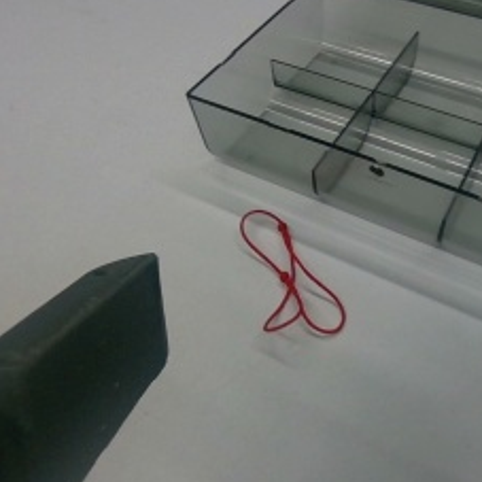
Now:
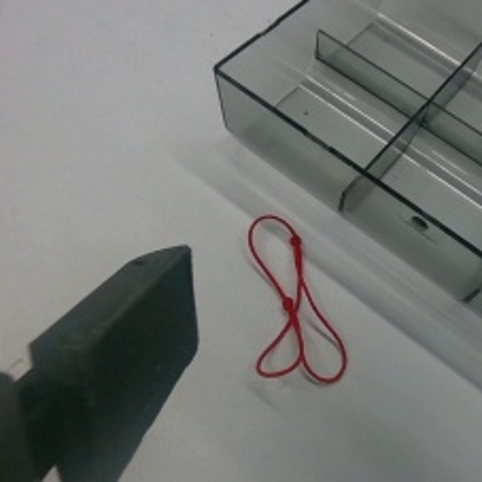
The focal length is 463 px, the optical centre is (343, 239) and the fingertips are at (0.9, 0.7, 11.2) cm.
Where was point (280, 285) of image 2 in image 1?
[275, 264]
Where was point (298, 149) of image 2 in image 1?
[274, 158]
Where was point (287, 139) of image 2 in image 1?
[263, 151]
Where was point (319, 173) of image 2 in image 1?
[294, 170]
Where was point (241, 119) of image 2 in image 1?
[221, 141]
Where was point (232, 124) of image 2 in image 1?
[213, 146]
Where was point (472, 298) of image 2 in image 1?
[443, 233]
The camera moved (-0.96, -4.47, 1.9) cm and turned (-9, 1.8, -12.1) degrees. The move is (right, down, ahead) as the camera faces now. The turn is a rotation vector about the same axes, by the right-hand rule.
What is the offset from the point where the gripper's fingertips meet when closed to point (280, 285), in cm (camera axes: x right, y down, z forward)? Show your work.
In image 1: (275, 264)
Lens distortion: small
With the camera's turn undone = (275, 264) rotated by (9, -1.8, 12.1) degrees = (264, 175)
Parallax in y = 175 - 285 = -110 px
Pixels from centre = 175 - 239 = -64 px
Depth = (focal length * move down - pixels from centre * move ahead) / parallax = (463 * (-4.47) - (-64) * 1.9) / (-110) = (-2069.61 - (-121.6)) / (-110) = -1948.01 / (-110) = 17.7 cm
Right of the camera = (x - centre x) * depth / focal length = (280 - 343) * 17.7 / 463 = -2.4 cm
Down from the camera = (y - centre y) * depth / focal length = (285 - 239) * 17.7 / 463 = 1.8 cm
Offset = (right, down, depth) - fingertips = (-2.4, 1.8, 17.7) - (0.9, 0.7, 11.2) = (-3.3, 1.1, 6.5) cm
Is that point where the fingertips would close? no
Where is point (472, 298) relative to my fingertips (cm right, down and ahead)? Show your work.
In image 1: (443, 233)
Lens distortion: small
With the camera's turn undone = (443, 233) rotated by (9, -1.8, 12.1) degrees = (436, 180)
Parallax in y = 180 - 298 = -118 px
Pixels from centre = 180 - 239 = -59 px
Depth = (focal length * move down - pixels from centre * move ahead) / parallax = (463 * (-4.47) - (-59) * 1.9) / (-118) = (-2069.61 - (-112.1)) / (-118) = -1957.51 / (-118) = 16.6 cm
Right of the camera = (x - centre x) * depth / focal length = (472 - 343) * 16.6 / 463 = 4.6 cm
Down from the camera = (y - centre y) * depth / focal length = (298 - 239) * 16.6 / 463 = 2.1 cm
Offset = (right, down, depth) - fingertips = (4.6, 2.1, 16.6) - (0.9, 0.7, 11.2) = (3.7, 1.4, 5.4) cm
Is that point where the fingertips would close? no
